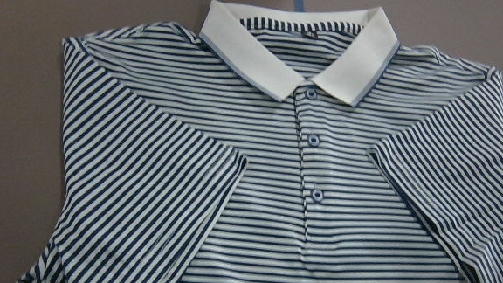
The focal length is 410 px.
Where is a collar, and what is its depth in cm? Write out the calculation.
Pixel: (352, 74)
Endpoints: (213, 49), (391, 57)
Span in the image = sqrt((391 - 213)**2 + (57 - 49)**2) = 178 px
True span ~ 17.2 cm
Depth = focal length * true span / span in the image = 410 * 17.2 / 178 = 39.6 cm
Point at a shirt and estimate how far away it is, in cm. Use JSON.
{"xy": [296, 223], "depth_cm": 33.1}
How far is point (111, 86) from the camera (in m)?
0.336
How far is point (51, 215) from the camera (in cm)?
29.8
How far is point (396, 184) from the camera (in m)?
0.360
